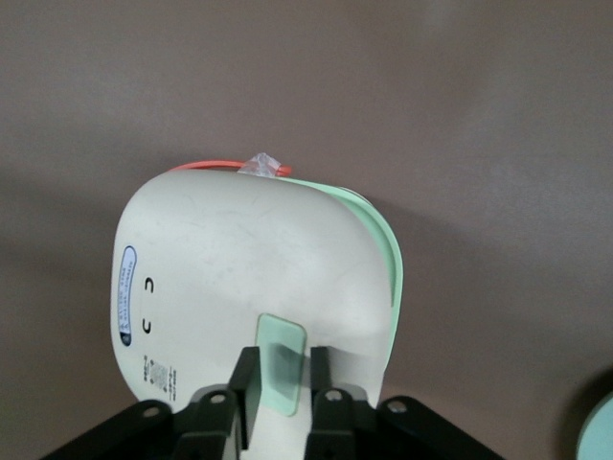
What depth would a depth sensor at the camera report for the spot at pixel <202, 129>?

40.6 cm

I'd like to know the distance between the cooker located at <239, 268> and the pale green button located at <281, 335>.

3.6 cm

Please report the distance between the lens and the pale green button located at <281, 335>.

15.6 cm

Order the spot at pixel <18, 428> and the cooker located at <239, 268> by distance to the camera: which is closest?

The cooker located at <239, 268>

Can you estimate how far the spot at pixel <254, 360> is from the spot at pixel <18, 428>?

56.3 cm

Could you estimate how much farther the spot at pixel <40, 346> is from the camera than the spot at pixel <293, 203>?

30.7 cm

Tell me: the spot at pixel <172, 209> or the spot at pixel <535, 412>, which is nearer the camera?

The spot at pixel <172, 209>

